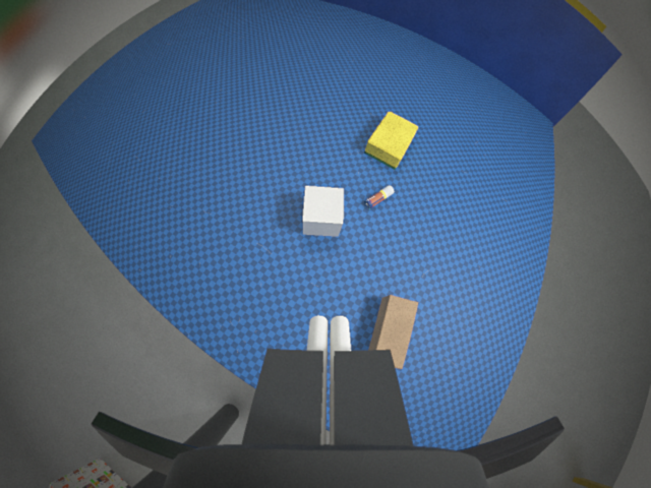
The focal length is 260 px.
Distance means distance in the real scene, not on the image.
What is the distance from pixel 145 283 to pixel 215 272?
119 mm

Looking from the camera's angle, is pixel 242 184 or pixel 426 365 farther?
pixel 242 184

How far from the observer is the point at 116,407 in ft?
3.015

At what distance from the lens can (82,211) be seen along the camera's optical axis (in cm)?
35.3

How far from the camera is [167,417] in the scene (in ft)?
3.131

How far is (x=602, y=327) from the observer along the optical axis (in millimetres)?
1258

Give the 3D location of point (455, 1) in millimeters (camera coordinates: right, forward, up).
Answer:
(356, 439, 666)

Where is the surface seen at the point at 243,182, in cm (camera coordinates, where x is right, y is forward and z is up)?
(-12.8, 39.1, 9.6)

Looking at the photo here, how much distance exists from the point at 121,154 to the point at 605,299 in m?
3.116

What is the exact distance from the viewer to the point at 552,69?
420 mm

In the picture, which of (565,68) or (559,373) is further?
(559,373)

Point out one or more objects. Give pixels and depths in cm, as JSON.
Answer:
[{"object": "sponge", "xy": [391, 139], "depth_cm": 39.8}, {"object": "block", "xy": [322, 210], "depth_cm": 33.2}, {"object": "box", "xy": [394, 327], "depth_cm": 30.7}, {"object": "battery", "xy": [378, 196], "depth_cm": 38.5}]

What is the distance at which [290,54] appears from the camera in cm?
50.5

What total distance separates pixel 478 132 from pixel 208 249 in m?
0.579

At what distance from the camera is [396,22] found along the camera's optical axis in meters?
0.601

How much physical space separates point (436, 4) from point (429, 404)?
0.940 m

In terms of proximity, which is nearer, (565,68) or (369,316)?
(369,316)

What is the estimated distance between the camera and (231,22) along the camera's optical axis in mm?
557
